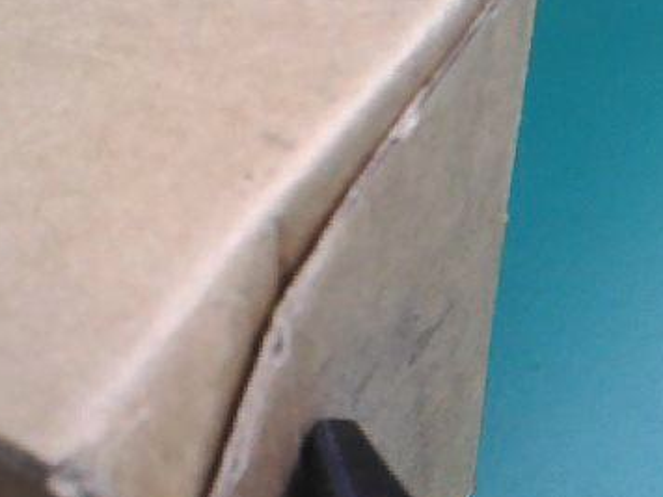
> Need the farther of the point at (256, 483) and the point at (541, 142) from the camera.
point at (541, 142)
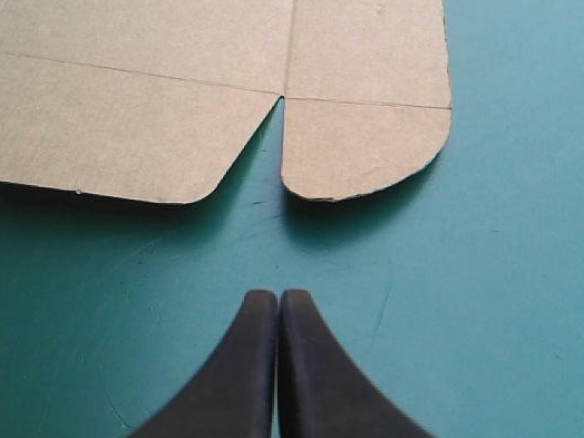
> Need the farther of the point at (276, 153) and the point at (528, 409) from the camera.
point at (276, 153)
